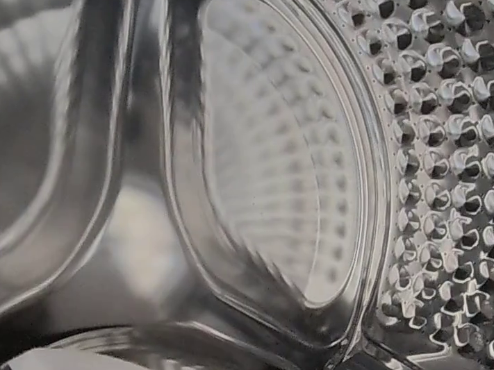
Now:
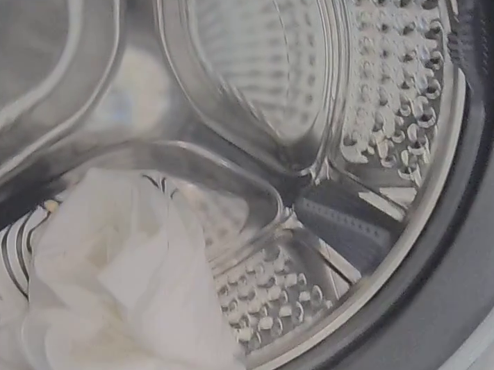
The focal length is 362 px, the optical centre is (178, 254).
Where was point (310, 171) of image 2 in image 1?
[340, 342]
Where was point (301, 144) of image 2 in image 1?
[329, 310]
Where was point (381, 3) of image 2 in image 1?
[435, 142]
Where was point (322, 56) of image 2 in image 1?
[358, 205]
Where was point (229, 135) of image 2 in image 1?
[247, 305]
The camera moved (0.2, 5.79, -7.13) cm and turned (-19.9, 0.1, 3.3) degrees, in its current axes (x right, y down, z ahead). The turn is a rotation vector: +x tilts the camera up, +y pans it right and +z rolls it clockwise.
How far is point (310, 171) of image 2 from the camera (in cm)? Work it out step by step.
Same point in image 1: (340, 342)
Lens distortion: too large to triangulate
Depth ~ 39.8 cm
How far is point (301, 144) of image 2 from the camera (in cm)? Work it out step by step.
Same point in image 1: (329, 310)
Lens distortion: too large to triangulate
Depth ~ 38.4 cm
